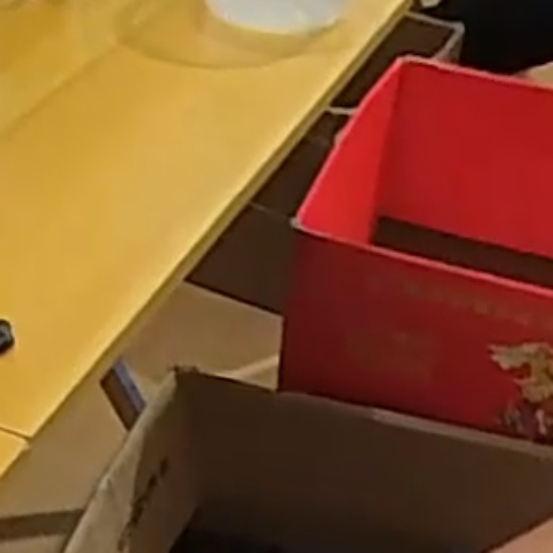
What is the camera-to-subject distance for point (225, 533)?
107.4 cm

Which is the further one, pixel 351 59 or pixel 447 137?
pixel 447 137

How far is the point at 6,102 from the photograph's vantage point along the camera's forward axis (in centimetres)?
92.2

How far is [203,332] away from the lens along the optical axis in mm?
1309

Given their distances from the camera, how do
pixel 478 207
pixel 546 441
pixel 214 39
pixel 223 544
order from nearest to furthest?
pixel 214 39, pixel 546 441, pixel 223 544, pixel 478 207

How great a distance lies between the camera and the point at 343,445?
991 mm

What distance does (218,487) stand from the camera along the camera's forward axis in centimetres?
104.4

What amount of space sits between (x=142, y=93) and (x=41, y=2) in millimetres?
140

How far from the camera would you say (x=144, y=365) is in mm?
1278

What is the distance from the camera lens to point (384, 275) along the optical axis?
0.92 m

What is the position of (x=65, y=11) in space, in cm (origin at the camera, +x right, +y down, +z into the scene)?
(-15.9, -19.9, 89.6)

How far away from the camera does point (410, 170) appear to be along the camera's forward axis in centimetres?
119.0

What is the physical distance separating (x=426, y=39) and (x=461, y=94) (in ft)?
0.89

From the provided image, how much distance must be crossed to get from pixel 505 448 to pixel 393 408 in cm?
9.6

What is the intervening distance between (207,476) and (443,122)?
41.8 cm

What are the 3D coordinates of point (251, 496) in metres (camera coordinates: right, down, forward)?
(-0.022, 0.196, 1.046)

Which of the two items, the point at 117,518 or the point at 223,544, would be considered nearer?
the point at 117,518

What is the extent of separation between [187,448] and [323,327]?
0.17 metres

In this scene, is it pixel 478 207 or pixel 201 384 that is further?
pixel 478 207

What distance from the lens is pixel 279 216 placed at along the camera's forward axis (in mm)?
1296

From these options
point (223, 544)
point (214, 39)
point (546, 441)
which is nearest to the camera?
point (214, 39)

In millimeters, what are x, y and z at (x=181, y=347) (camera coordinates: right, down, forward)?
(-103, 77, 1287)

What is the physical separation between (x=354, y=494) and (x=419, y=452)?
79 mm
